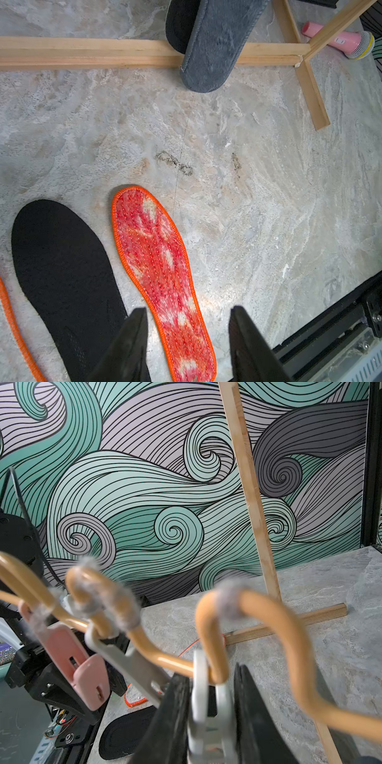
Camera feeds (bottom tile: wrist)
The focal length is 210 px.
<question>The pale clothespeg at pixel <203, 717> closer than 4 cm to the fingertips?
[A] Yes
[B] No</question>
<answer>A</answer>
